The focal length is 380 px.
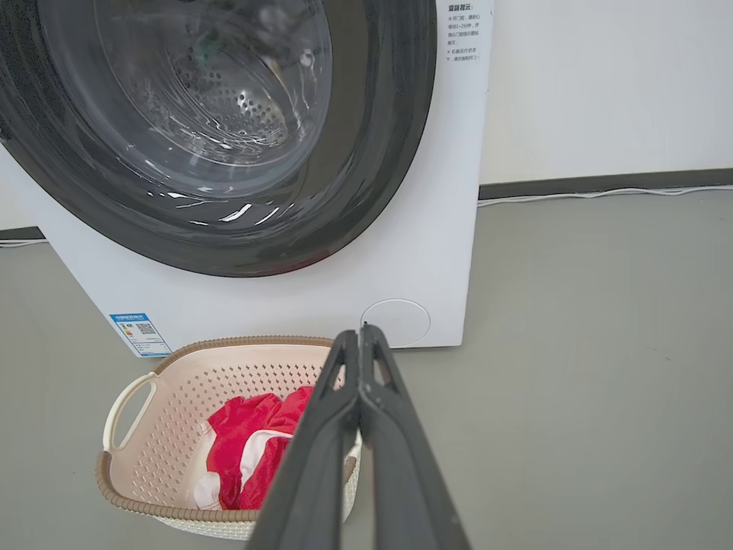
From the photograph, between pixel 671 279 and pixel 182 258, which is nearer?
pixel 182 258

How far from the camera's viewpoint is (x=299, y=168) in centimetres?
41.8

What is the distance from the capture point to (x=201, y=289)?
0.562 meters

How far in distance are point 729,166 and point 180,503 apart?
1271 millimetres

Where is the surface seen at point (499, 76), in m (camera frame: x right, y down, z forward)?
(0.267, -0.397, 0.757)

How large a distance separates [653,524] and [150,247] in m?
0.683

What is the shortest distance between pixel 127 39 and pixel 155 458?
492 mm

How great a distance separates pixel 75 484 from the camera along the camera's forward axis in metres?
0.533

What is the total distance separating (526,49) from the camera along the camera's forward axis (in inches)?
28.47

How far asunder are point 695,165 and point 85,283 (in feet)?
4.140

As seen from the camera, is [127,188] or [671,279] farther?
[671,279]

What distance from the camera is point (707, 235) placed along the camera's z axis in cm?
74.8

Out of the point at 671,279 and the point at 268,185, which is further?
the point at 671,279

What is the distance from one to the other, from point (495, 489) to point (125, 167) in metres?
0.599

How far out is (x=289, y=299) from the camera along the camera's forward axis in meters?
0.570

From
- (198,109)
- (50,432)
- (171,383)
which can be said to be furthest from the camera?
(50,432)

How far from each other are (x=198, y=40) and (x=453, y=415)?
567 millimetres

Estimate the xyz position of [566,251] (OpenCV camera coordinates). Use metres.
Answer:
(0.404, -0.046, 0.772)

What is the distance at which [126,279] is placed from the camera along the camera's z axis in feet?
1.823

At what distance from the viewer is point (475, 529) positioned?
0.433 metres

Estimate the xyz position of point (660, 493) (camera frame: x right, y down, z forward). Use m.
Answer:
(0.343, 0.256, 0.437)

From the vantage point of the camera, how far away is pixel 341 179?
1.347ft

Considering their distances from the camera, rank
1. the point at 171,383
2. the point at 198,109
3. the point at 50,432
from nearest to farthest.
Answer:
the point at 198,109
the point at 171,383
the point at 50,432
